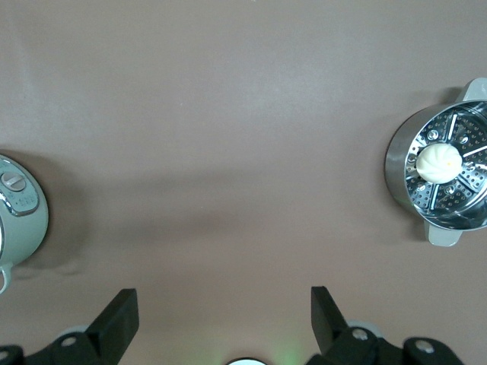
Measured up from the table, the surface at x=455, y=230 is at 63 mm.
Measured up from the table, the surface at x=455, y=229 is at 69 mm.
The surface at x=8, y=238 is 121 mm above the table.
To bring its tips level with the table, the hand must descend 444 mm.
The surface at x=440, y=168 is 43 mm above the table.
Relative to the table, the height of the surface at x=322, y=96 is 0 mm.
